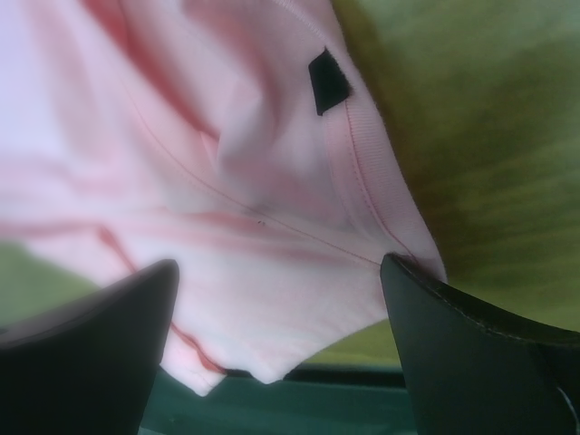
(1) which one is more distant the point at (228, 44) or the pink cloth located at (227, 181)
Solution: the pink cloth located at (227, 181)
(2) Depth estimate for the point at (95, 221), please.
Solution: 21.7 cm
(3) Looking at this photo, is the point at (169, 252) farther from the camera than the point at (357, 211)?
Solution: yes
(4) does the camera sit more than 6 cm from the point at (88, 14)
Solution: yes
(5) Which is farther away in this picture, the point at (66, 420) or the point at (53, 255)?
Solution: the point at (53, 255)
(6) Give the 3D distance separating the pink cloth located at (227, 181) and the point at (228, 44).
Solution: 5.4 cm
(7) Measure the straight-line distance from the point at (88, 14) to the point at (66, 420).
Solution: 13.9 cm
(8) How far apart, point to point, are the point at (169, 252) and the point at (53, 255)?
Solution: 11.1 cm
